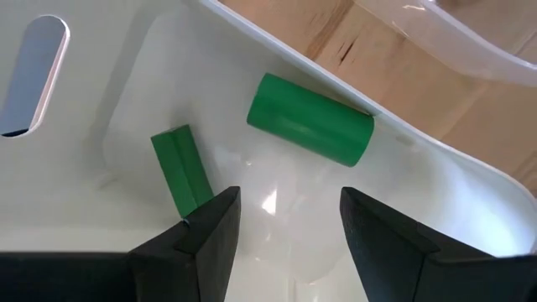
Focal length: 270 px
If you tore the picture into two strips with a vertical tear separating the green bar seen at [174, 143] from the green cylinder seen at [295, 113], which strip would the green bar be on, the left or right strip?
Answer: Left
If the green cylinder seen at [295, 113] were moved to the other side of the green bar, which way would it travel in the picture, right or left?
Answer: Left
